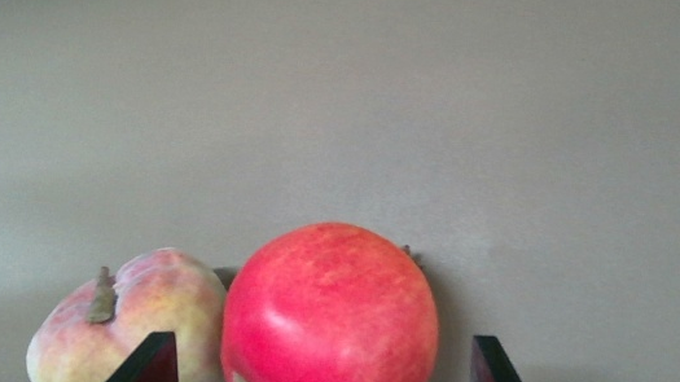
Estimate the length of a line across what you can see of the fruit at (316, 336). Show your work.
True size: about 7.1 cm
Endpoints: (224, 336), (437, 336)
Size in the image = 437 - 224 = 213 px
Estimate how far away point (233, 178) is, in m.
0.28
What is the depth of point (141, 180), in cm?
29.7
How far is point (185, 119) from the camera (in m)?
0.30
